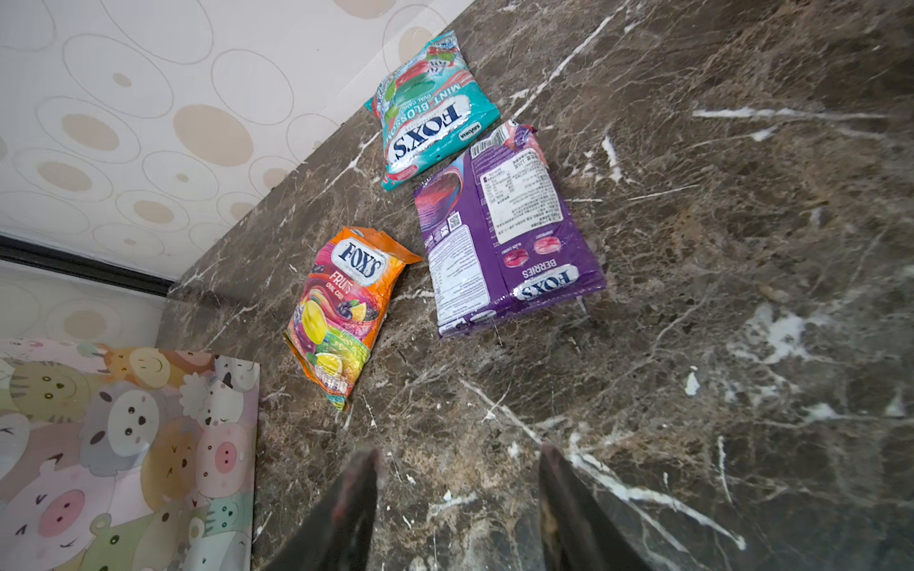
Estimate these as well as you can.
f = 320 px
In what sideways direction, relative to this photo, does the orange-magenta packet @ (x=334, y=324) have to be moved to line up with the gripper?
Right.
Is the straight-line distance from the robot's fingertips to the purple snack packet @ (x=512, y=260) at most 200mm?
Yes.
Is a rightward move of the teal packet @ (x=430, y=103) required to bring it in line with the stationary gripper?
Yes.
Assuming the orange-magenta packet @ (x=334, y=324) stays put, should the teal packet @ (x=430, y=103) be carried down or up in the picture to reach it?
Down.
